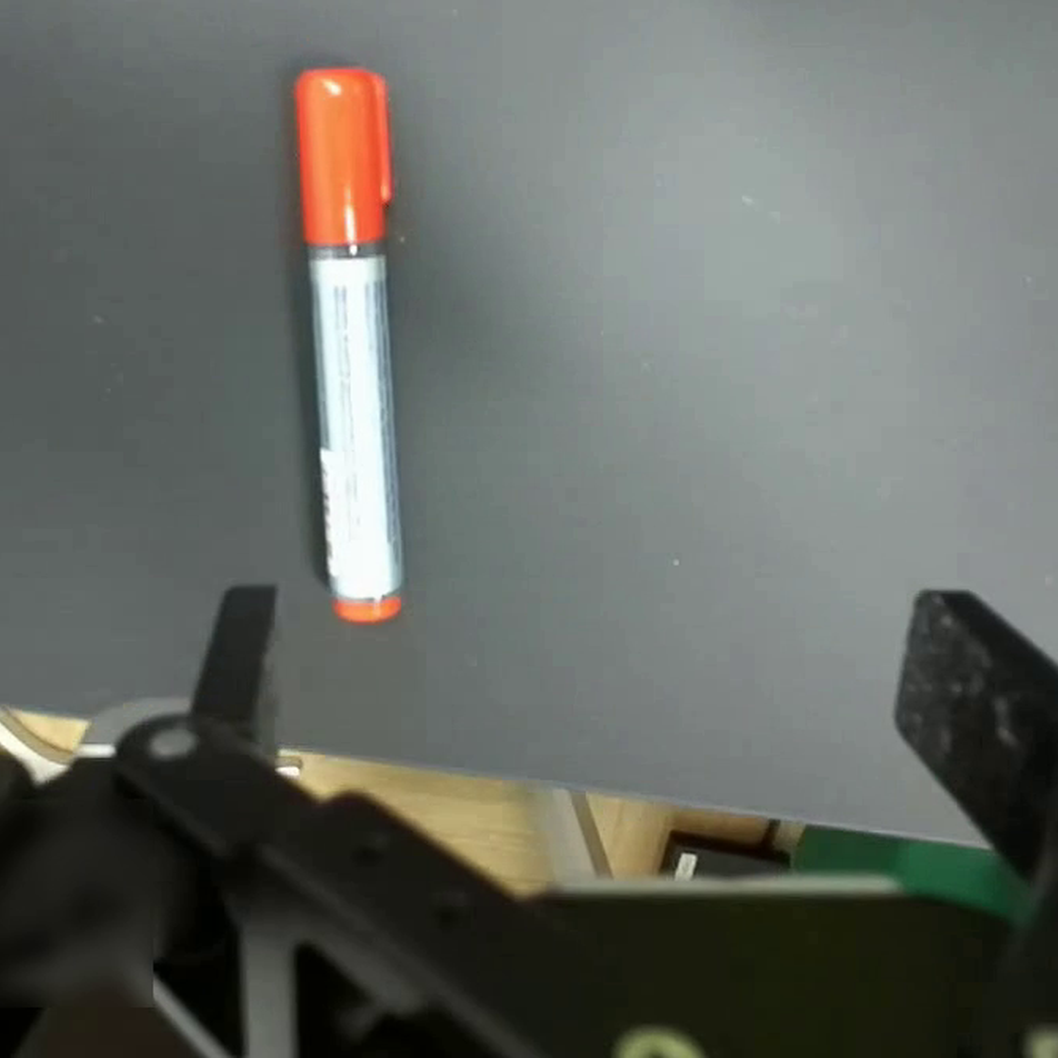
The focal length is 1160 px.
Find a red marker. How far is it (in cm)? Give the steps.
Pixel: (357, 411)
Edges: (339, 69), (368, 622)
Apparent size = sqrt((368 - 339)^2 + (622 - 69)^2) = 554 px
True size ≈ 13.1 cm
Distance = focal length * true size / apparent size = 1160 * 13.1 / 554 = 27.4 cm
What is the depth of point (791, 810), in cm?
33.7
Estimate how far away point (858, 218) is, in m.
0.27
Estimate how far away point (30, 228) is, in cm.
26.6
